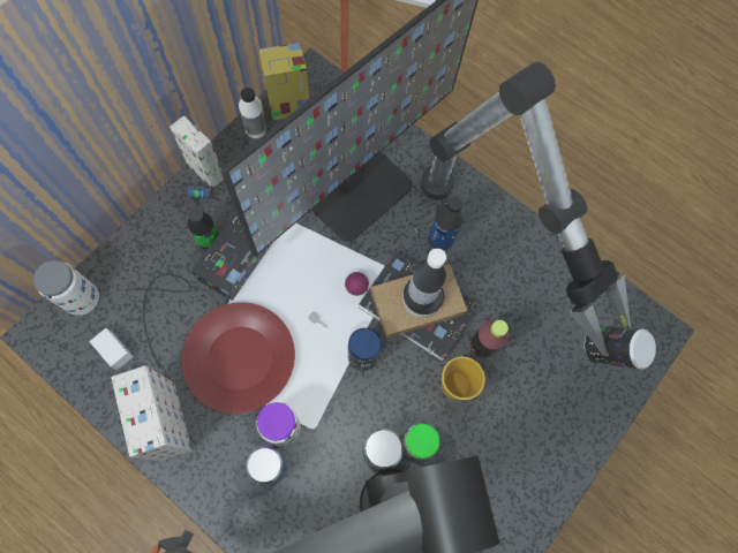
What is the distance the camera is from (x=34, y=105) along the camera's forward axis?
3.727ft

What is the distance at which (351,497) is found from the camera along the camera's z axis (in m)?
1.248

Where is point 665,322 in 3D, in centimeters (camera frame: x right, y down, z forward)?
(65.8, 10.1, 139.2)

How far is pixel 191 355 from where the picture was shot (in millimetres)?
1309

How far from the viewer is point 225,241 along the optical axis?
1340 mm

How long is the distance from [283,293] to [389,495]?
0.532 meters

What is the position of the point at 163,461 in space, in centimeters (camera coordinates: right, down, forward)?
(-41.1, 37.0, 125.4)

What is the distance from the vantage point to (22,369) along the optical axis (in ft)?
6.413

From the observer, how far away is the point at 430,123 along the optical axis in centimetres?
229.7

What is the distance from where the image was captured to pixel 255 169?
3.293 feet

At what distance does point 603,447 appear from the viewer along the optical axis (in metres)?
1.299

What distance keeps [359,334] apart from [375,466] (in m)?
0.248

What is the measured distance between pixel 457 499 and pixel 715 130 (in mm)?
2148

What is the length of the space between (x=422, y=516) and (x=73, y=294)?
2.784ft

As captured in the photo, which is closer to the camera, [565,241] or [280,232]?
[565,241]

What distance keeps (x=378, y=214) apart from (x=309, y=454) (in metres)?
0.546

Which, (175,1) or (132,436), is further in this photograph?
(175,1)

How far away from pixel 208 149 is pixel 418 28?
51.2 cm

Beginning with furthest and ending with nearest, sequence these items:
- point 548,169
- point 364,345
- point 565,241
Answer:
point 364,345, point 565,241, point 548,169

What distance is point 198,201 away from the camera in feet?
4.715

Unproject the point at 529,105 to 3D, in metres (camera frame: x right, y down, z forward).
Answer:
(0.244, -0.260, 0.953)

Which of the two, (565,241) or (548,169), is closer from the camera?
(548,169)

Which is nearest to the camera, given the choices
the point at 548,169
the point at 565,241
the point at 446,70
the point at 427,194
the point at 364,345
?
the point at 548,169
